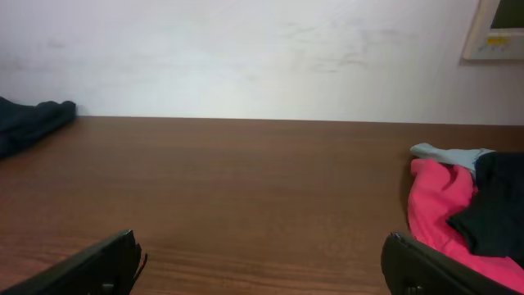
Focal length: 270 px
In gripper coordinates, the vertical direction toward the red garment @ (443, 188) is down.
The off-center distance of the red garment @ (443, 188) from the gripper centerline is 23.6 cm to the right.
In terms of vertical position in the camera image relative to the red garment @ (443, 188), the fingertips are further down.
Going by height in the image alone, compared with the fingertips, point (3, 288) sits lower.
